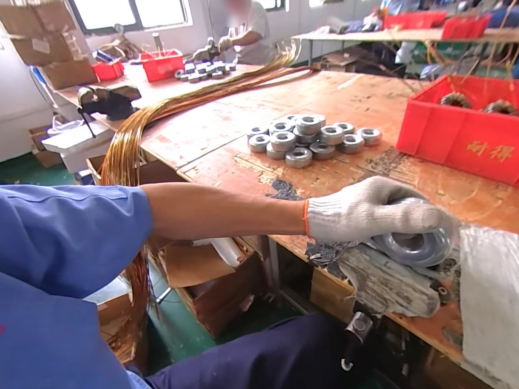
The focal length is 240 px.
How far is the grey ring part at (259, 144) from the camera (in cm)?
77.5
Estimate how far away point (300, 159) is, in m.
0.665
